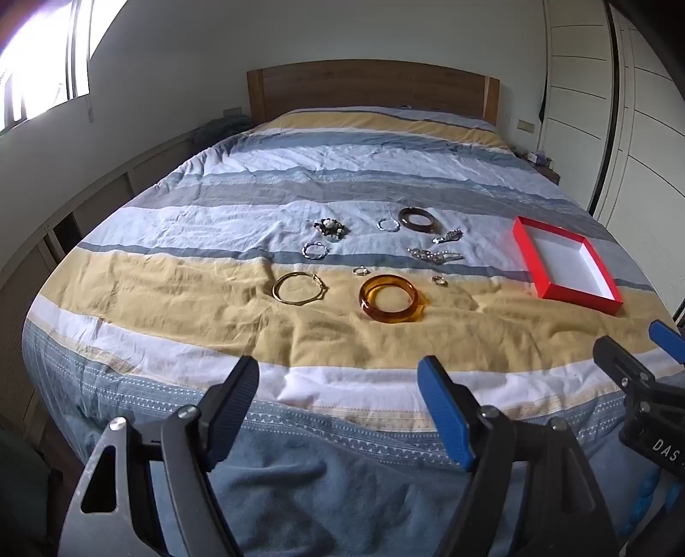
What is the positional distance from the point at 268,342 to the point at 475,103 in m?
2.072

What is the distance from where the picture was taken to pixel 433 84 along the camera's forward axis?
134.2 centimetres

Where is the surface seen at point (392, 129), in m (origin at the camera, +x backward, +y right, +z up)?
(-1.245, 0.299, 0.882)

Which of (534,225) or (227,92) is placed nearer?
(534,225)

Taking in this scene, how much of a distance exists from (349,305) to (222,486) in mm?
245

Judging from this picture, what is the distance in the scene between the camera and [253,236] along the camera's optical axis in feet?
1.470

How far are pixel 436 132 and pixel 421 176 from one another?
0.843 metres

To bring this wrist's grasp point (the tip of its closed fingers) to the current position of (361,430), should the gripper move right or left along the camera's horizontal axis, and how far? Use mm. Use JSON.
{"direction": "right", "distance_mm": 20}

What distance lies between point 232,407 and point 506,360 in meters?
0.297

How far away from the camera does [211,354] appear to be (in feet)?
0.888

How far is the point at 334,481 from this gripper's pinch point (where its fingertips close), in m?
0.114

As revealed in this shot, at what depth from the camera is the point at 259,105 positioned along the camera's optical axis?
1567 mm

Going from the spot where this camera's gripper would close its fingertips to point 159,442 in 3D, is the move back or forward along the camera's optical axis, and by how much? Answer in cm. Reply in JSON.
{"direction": "back", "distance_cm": 7.5}

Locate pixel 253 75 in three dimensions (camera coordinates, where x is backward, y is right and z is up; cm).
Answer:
(-139.6, -63.5, 157.7)

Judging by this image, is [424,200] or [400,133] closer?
[424,200]

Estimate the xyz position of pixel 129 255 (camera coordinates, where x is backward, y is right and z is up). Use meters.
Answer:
(-0.412, -0.431, 0.069)

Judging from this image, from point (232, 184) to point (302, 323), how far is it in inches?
22.31

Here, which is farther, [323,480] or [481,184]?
[481,184]

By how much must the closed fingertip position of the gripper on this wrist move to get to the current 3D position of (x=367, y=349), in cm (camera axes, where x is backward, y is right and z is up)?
(-14.4, 3.1, -3.0)

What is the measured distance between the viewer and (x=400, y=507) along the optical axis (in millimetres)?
145

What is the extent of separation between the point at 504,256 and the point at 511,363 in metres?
0.223

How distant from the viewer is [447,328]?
11.23 inches

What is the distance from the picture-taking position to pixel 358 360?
264 mm

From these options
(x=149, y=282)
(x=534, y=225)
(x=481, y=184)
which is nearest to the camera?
(x=149, y=282)

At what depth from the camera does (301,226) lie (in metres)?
0.461

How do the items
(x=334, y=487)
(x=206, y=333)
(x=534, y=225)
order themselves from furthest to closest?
(x=534, y=225), (x=206, y=333), (x=334, y=487)

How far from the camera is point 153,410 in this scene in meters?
0.188
